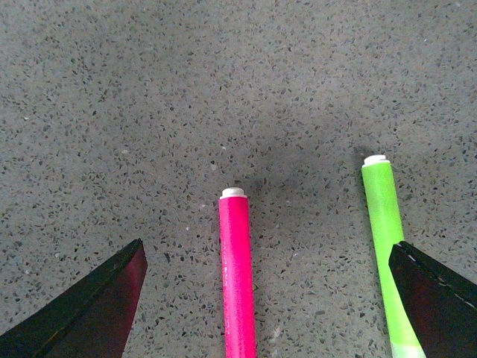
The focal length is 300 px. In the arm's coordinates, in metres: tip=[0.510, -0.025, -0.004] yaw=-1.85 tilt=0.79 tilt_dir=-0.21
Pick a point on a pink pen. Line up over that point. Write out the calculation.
Pink pen: at (232, 203)
Where the gripper would land: (259, 254)
Error right in the image ≈ -0.014 m
Error up in the image ≈ 0.025 m
Image right, in the arm's axes = (cos(yaw), sin(yaw)) = (cos(-1.85), sin(-1.85)) = (-0.276, -0.961)
Image up, in the arm's axes = (-sin(yaw), cos(yaw)) = (0.961, -0.276)
Move = error right × image right + error up × image up = -0.014 × (-0.276, -0.961) + 0.025 × (0.961, -0.276) = (0.028, 0.007) m
Target = tip + move = (0.510, -0.025) + (0.028, 0.007) = (0.538, -0.018) m
Distance to move = √(0.028² + 0.007²) = 0.029 m
Already lined up (within 0.02 m)? 0.029 ≥ 0.02, so no
